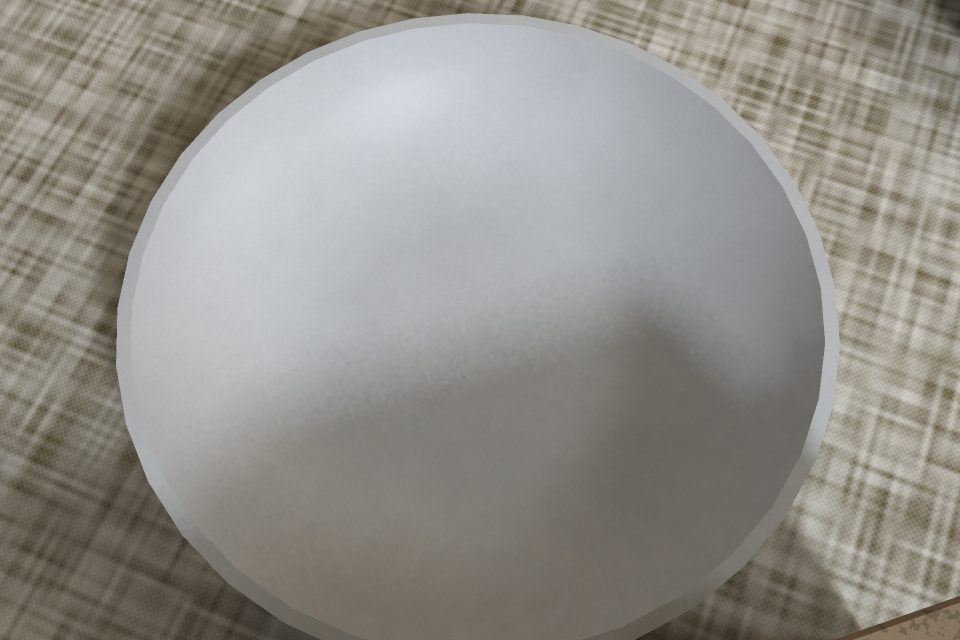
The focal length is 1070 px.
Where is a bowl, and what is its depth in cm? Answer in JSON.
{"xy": [477, 337], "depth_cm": 24.8}
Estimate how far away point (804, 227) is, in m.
0.231
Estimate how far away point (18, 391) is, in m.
0.247
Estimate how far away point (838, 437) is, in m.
0.242
